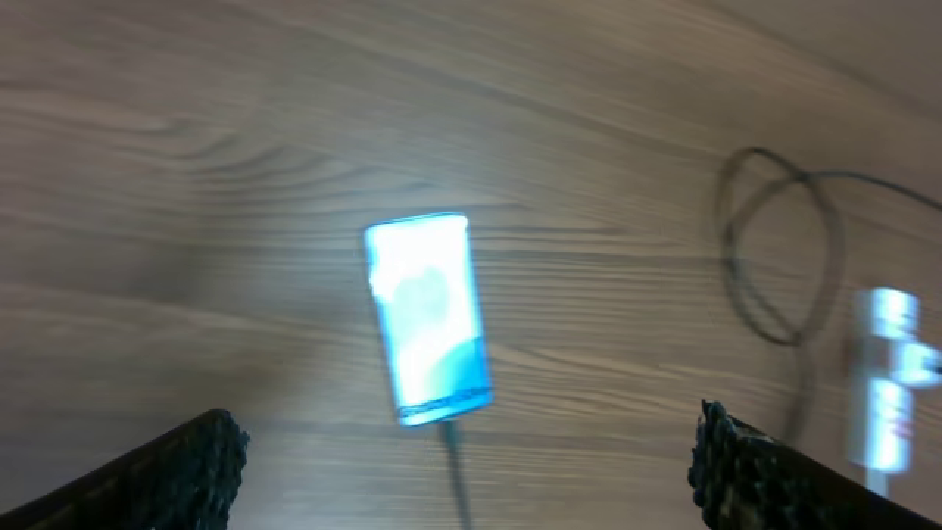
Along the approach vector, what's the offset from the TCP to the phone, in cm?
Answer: 25.1 cm.
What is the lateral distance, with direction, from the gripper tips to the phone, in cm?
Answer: 3.7 cm to the left.
